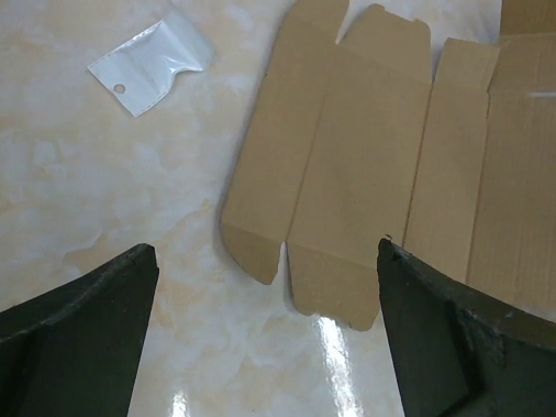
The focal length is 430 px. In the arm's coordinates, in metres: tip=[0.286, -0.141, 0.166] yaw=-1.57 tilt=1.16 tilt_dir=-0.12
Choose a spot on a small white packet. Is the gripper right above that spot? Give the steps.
Small white packet: pixel (140, 70)
Where the gripper would land: (209, 285)
Gap right in the picture ≈ -0.056 m
Gap up in the picture ≈ 0.147 m
Picture right, in the arm's axes = (cos(yaw), sin(yaw)) = (cos(-1.57), sin(-1.57)) = (0.001, -1.000)
Picture up, in the arm's axes = (-sin(yaw), cos(yaw)) = (1.000, 0.001)
Move = gap right × picture right + gap up × picture up = -0.056 × (0.001, -1.000) + 0.147 × (1.000, 0.001) = (0.147, 0.056) m
New position = tip + move = (0.286, -0.141) + (0.147, 0.056) = (0.433, -0.085) m
Distance to move = √(0.147² + 0.056²) = 0.157 m
Lined up (within 0.02 m)? 0.157 ≥ 0.02, so no
